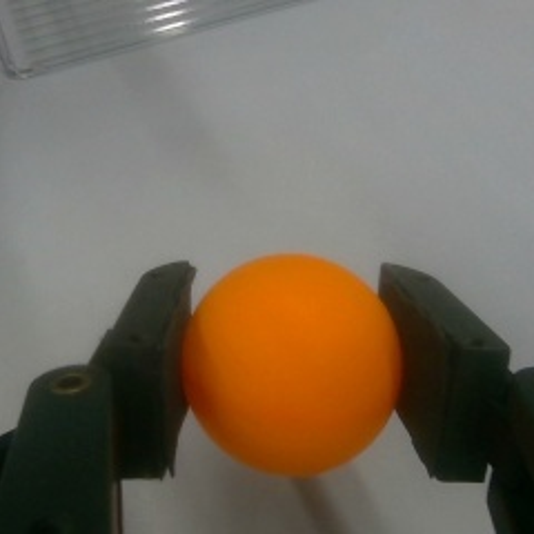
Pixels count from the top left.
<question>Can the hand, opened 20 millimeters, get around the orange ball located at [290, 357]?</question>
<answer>No</answer>
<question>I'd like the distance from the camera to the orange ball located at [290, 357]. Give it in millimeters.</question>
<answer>67 millimeters</answer>
